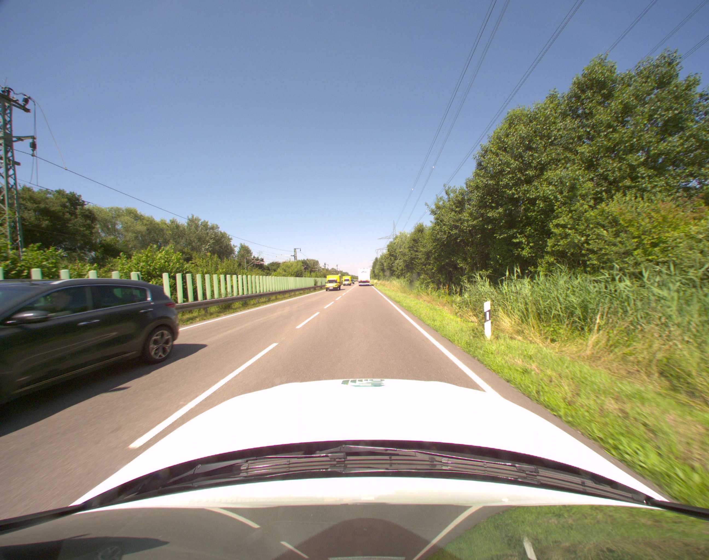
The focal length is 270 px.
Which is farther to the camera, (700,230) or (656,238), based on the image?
(656,238)

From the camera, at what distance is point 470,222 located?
46.1 feet

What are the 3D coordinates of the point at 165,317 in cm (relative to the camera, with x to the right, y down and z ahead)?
(-388, 77, 532)

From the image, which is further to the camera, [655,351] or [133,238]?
[133,238]

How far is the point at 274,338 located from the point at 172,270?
1080cm

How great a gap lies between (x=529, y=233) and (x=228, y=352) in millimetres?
10788

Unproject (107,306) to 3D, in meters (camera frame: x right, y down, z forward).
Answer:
(-3.91, 0.42, 4.12)

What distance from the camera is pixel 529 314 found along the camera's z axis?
6.97 meters

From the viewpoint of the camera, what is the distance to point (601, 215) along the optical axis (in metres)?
7.76

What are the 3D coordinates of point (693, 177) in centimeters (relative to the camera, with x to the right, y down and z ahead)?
(1002, -297, 795)

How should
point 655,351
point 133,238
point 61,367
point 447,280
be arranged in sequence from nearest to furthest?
1. point 61,367
2. point 655,351
3. point 447,280
4. point 133,238

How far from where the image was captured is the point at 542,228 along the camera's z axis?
9.91 metres

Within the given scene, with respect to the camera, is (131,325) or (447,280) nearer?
(131,325)

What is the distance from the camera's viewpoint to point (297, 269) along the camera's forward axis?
131 feet

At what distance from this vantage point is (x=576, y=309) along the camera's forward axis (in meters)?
6.27

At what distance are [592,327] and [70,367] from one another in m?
8.75

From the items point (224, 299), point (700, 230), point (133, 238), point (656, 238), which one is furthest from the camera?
point (133, 238)

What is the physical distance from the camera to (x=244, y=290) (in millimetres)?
16800

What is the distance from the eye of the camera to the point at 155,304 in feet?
17.1

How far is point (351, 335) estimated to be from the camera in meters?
7.18

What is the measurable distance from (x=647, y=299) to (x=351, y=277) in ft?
217

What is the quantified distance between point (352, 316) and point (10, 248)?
1129cm

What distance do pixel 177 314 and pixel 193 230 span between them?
70030mm
